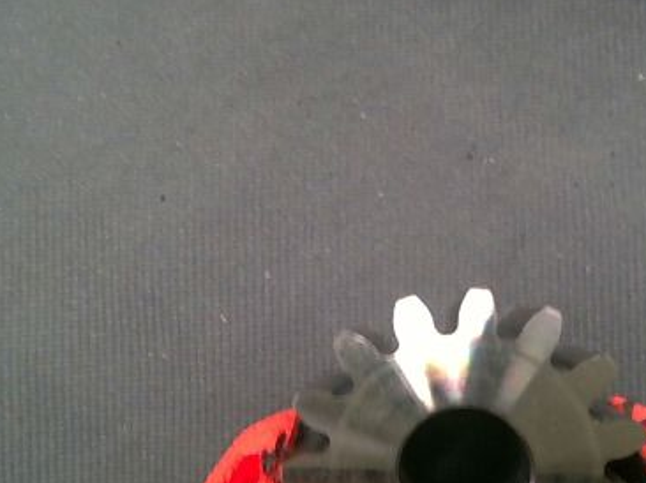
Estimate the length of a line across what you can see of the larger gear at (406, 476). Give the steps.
Physical size ≈ 3.6 cm
Edge pixels: (285, 480), (604, 471)
Apparent size = √((604 − 285)² + (480 − 471)²) = 319 px
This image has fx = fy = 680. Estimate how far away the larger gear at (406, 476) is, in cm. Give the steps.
Depth = focal length × physical size / apparent size = 680 × 3.6 / 319 = 7.7 cm
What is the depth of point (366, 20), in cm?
10.4
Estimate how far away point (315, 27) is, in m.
0.104
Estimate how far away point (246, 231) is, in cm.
10.2
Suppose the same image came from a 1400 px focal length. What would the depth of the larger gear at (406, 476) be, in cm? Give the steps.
Depth = focal length × physical size / apparent size = 1400 × 3.6 / 319 = 15.8 cm
